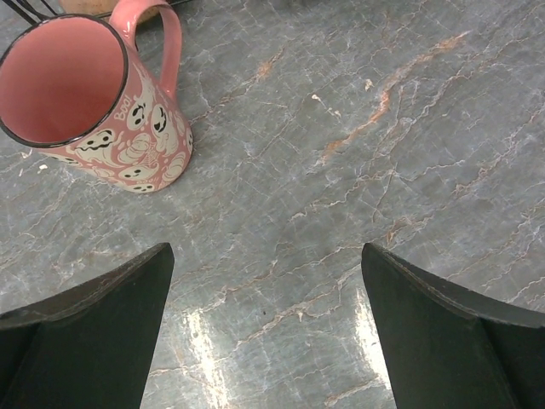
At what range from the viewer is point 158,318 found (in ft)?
0.433

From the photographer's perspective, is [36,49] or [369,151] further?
[369,151]

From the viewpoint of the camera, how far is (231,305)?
27.0 cm

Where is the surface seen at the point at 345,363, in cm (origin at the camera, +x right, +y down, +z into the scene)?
(5.6, 12.0, 25.1)

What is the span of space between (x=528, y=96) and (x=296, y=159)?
200 mm

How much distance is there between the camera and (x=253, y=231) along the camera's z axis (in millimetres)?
280

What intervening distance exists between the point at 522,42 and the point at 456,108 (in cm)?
8.5

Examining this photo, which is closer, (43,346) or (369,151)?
(43,346)

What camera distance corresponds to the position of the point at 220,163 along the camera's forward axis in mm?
296

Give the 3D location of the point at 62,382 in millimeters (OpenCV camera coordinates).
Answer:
(-45, 38, 71)

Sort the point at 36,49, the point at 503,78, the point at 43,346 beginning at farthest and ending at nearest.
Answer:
the point at 503,78, the point at 36,49, the point at 43,346

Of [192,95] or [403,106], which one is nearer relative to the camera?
[403,106]

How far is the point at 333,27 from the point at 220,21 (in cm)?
11.0

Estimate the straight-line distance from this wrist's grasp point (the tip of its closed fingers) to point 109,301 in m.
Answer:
0.072

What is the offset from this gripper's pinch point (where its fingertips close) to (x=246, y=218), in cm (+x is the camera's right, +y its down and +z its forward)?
(-1.9, -1.0, 13.4)

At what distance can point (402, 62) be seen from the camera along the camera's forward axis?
295 millimetres

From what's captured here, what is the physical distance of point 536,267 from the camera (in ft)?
0.814

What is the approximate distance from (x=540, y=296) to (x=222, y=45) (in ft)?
1.116

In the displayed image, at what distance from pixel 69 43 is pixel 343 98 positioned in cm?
21.1

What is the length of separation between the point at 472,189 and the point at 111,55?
0.935 ft

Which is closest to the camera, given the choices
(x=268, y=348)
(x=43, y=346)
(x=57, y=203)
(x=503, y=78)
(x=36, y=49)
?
(x=43, y=346)

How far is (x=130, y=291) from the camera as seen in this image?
105 mm

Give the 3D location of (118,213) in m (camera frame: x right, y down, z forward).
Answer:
(-0.136, 0.007, 0.298)

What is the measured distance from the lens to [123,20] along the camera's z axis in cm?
20.3

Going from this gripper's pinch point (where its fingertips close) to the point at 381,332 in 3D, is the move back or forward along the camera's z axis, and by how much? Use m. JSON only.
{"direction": "back", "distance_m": 0.024}

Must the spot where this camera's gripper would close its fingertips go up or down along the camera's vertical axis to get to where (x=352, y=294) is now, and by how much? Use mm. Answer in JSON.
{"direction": "down", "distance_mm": 49}

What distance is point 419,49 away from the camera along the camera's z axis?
296mm
